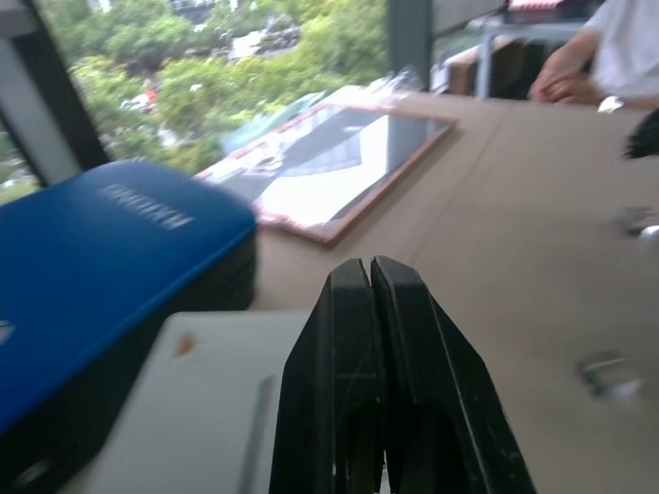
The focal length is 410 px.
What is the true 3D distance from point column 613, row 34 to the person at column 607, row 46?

27mm

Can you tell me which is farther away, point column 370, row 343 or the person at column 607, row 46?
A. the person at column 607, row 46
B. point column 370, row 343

A

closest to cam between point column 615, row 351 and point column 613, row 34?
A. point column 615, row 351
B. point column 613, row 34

A

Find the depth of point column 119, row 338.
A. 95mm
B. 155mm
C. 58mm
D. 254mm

D

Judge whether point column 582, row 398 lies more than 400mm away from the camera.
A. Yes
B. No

B

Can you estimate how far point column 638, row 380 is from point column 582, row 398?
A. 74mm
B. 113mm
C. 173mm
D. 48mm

D

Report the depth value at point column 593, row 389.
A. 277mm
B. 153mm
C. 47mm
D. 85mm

A

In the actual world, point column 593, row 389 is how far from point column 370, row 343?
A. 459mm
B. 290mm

B

